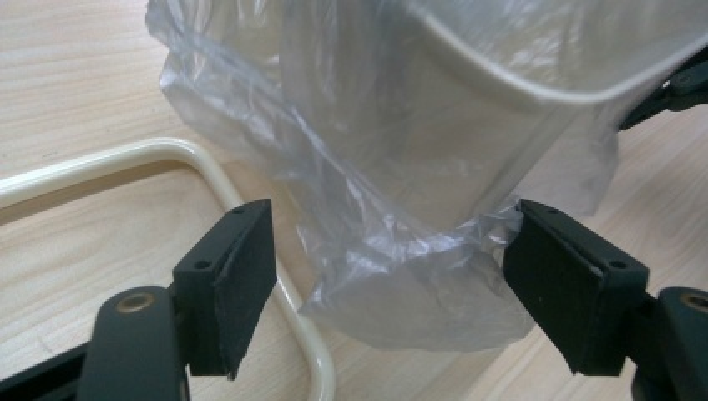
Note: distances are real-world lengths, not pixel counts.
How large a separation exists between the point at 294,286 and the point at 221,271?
0.375 feet

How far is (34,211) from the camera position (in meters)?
0.17

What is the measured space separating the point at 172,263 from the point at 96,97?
0.11m

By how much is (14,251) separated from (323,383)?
0.15 meters

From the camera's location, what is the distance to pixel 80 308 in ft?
0.50

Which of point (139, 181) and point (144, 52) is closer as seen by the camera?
point (139, 181)

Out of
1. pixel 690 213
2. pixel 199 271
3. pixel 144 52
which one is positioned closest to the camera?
pixel 199 271

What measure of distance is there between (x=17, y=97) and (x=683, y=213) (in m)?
0.46

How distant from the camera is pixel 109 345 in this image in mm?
53

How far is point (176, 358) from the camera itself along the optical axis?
0.05 m

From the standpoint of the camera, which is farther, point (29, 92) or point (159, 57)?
point (159, 57)

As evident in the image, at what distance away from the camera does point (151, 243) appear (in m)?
0.17

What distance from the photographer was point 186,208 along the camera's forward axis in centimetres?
18.5

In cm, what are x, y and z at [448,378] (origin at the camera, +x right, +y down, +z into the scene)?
(4.6, 8.7, 17.8)

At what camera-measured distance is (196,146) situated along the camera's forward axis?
191 millimetres

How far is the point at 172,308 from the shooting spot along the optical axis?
0.204ft

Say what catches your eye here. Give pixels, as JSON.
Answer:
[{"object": "bag", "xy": [401, 284]}]

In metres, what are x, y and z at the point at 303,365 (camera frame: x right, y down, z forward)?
(-0.023, 0.075, 0.164)
